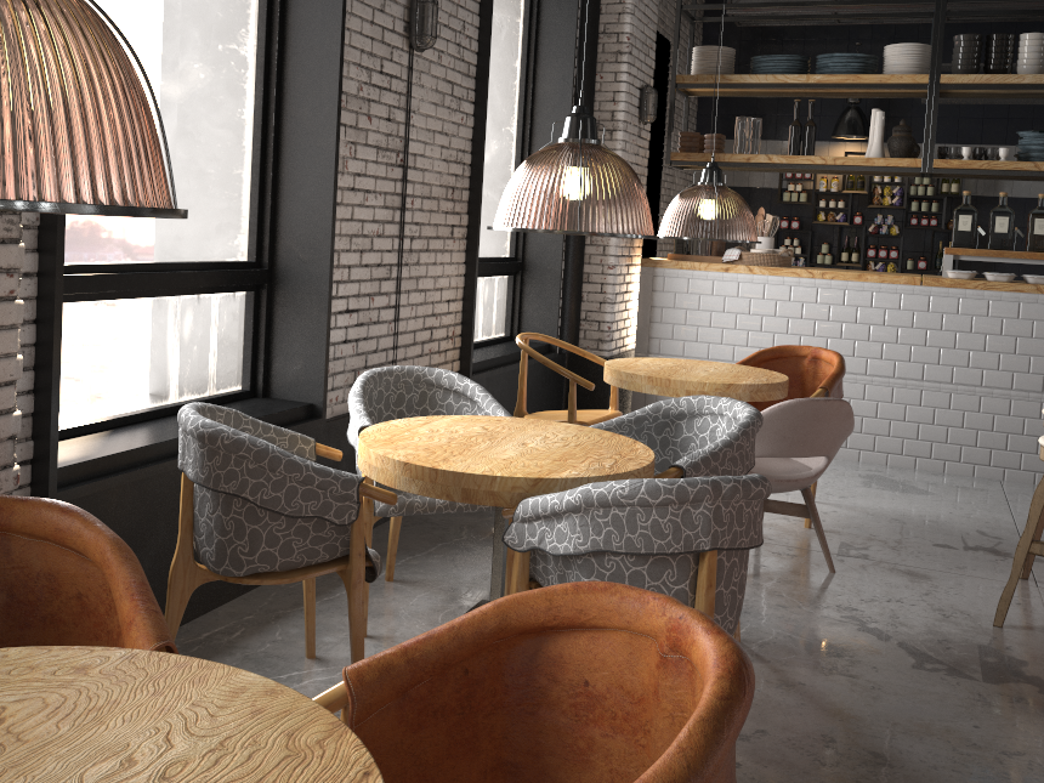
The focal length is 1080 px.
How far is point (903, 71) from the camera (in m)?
8.001
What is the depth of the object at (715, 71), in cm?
857.3
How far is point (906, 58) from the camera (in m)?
7.997
